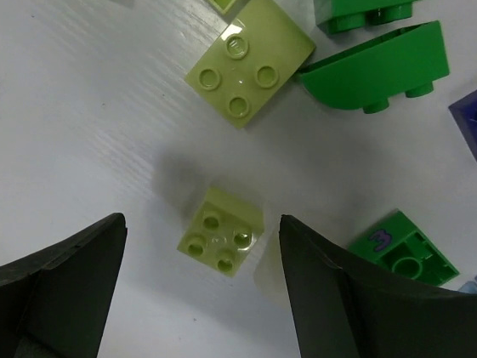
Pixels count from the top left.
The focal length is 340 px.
<question>With a horizontal ruler's zero at the left edge of the photo, which has the larger reading, the dark purple lego at column 464, row 110 or the green brick at column 220, row 236?</question>
<answer>the dark purple lego</answer>
<question>If a zoomed-in crop is centered on the dark purple lego at column 464, row 110 and I want it on the green brick at column 220, row 236 instead, which way do I slide the crop, right or left?</question>
<answer>left</answer>
<question>If you slide a card upward over the picture from the bottom, which of the green brick at column 220, row 236 or the dark purple lego at column 464, row 110 disappears later?</question>
<answer>the dark purple lego</answer>
